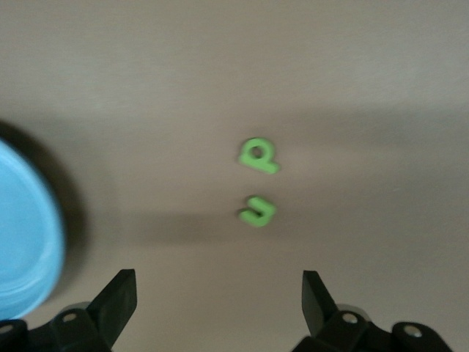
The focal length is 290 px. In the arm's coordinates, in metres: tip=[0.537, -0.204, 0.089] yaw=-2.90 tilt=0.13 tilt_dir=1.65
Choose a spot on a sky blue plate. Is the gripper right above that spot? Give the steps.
Sky blue plate: pixel (26, 235)
Going straight down, the gripper lands at: (227, 224)
Offset right in the picture: about -0.186 m
Offset up in the picture: about -0.006 m
Picture right, in the arm's axes = (cos(yaw), sin(yaw)) = (cos(-2.90), sin(-2.90)) = (-0.971, -0.239)
Picture up, in the arm's axes = (-sin(yaw), cos(yaw)) = (0.239, -0.971)
Move = offset right * picture right + offset up * picture up = -0.186 * (-0.971, -0.239) + (-0.006) * (0.239, -0.971) = (0.179, 0.050) m
New position = tip + move = (0.537, -0.204) + (0.179, 0.050) = (0.716, -0.154) m
Distance to move = sqrt(0.179^2 + 0.050^2) = 0.186 m
Lined up (within 0.02 m)? 0.186 >= 0.02, so no
